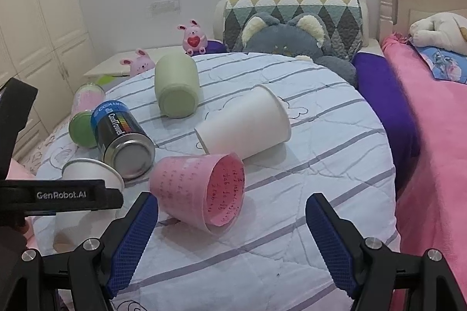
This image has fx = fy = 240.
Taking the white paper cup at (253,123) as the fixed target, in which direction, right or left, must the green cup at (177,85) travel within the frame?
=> right
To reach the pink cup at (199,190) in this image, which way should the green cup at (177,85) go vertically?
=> down
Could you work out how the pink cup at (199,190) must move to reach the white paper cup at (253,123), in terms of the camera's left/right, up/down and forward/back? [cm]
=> right by 4.5 / up by 5.1 / forward by 6.6
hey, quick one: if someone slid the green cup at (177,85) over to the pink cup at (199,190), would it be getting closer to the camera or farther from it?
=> closer
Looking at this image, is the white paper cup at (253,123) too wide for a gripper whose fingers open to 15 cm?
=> Nope
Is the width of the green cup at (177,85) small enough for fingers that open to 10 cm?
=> Yep
